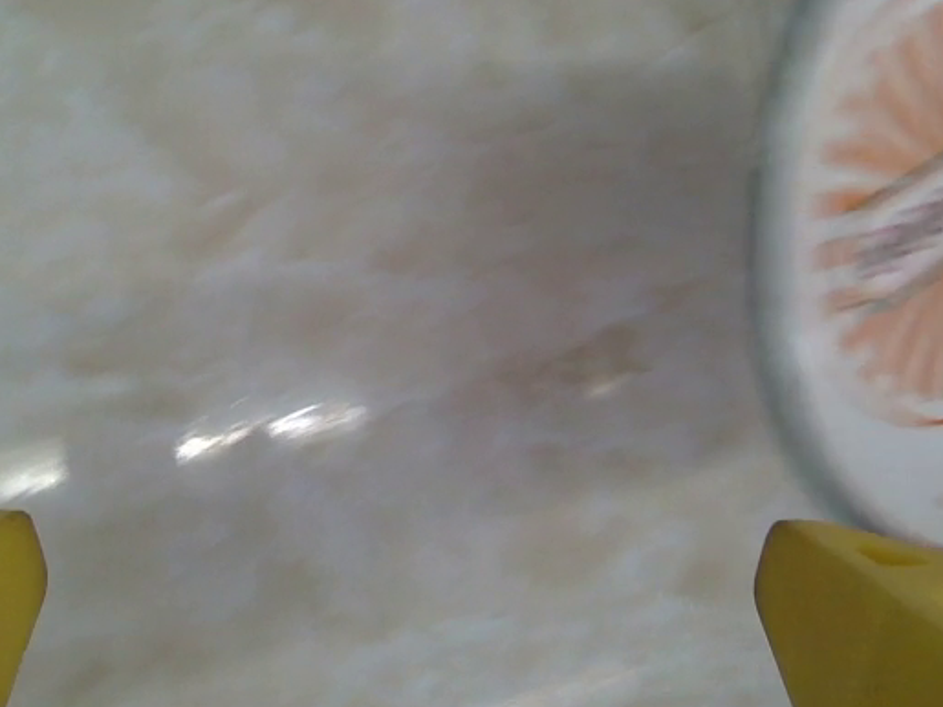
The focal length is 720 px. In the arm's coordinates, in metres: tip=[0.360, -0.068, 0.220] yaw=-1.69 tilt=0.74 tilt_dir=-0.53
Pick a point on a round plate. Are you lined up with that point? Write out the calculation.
Round plate: pixel (872, 251)
Spot straight below the gripper: (217, 478)
Gap right in the picture ≈ 0.137 m
Gap up in the picture ≈ 0.062 m
Picture right, in the arm's axes = (cos(yaw), sin(yaw)) = (cos(-1.69), sin(-1.69)) = (-0.119, -0.993)
Picture up, in the arm's axes = (-sin(yaw), cos(yaw)) = (0.993, -0.119)
Move = gap right * picture right + gap up * picture up = 0.137 * (-0.119, -0.993) + 0.062 * (0.993, -0.119) = (0.045, -0.143) m
Goal = tip + move = (0.360, -0.068) + (0.045, -0.143) = (0.405, -0.211) m
Length of the move = sqrt(0.045^2 + (-0.143)^2) = 0.150 m
Lined up (within 0.02 m)? 0.150 >= 0.02, so no
